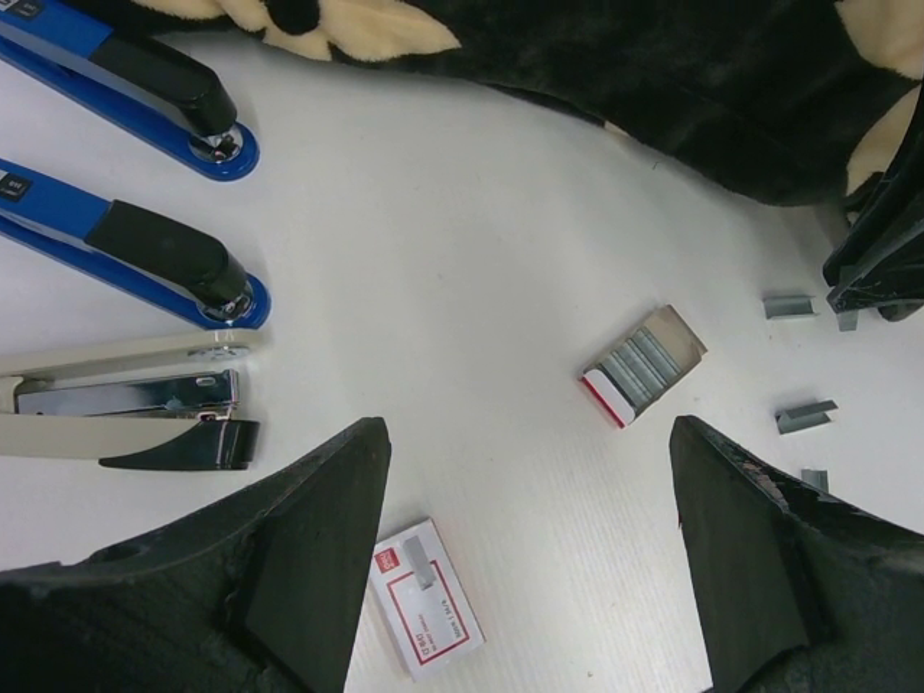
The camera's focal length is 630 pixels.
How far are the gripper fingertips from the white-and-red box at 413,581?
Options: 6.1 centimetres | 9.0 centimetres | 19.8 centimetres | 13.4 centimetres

19.8 centimetres

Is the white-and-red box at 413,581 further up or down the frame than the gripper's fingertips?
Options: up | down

down

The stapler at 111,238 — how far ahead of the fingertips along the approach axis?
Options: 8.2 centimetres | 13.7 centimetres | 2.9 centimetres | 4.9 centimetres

13.7 centimetres

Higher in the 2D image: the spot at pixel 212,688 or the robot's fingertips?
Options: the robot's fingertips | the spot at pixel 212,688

the robot's fingertips

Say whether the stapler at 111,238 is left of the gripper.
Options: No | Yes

Yes

